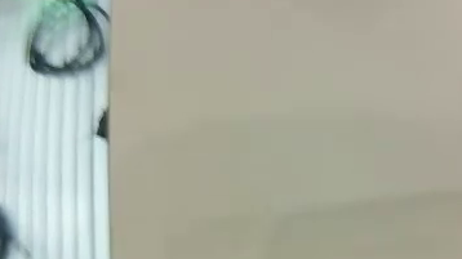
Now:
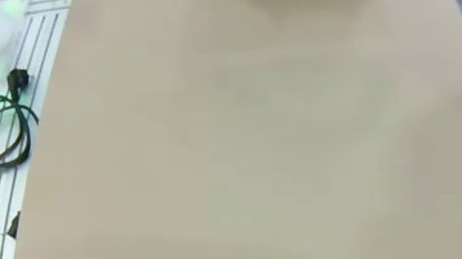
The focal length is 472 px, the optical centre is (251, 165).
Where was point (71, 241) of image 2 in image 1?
[168, 131]
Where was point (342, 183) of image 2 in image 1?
[445, 40]
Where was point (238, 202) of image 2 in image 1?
[339, 68]
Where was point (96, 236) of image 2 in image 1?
[193, 122]
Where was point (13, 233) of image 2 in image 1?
[103, 134]
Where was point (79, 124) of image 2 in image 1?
[155, 9]
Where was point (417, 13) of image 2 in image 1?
out of view
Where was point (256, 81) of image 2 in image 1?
out of view
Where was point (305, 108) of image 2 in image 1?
out of view
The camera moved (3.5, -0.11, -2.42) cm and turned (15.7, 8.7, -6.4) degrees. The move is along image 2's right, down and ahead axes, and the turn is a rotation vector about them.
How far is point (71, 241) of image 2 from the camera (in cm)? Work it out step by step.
Match in image 1: (168, 131)
Lens distortion: too large to triangulate
Depth by eye: about 50.7 cm
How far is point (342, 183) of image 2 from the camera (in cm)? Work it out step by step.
Match in image 1: (445, 40)
Lens distortion: too large to triangulate
Depth by eye: about 51.7 cm
